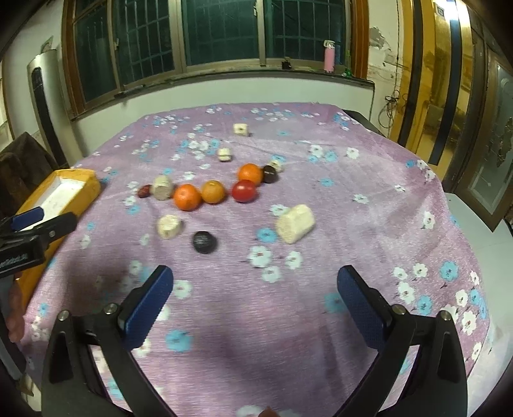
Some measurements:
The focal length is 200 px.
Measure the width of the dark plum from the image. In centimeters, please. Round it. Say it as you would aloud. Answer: Three centimetres
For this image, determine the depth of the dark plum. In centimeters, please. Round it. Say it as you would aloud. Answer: Nineteen centimetres
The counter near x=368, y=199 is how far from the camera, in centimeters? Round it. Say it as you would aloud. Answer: Twenty-three centimetres
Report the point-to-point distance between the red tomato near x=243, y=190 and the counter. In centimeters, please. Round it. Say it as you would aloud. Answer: Seventeen centimetres
